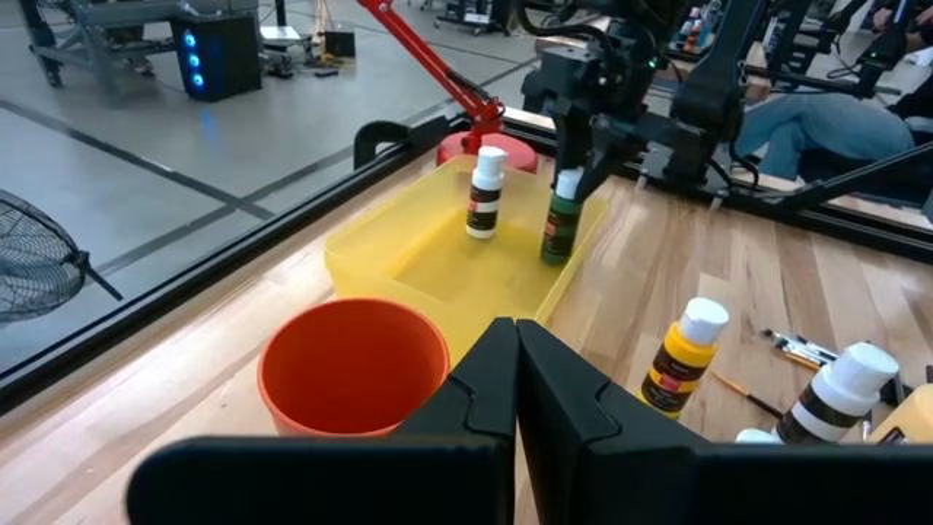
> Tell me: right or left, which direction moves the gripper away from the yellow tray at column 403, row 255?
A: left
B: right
B
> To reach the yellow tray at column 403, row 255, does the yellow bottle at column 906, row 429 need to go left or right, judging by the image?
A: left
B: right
A
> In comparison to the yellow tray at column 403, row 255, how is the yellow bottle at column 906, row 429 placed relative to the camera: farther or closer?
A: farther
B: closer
B
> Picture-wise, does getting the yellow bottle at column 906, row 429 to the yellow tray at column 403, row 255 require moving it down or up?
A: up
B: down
A
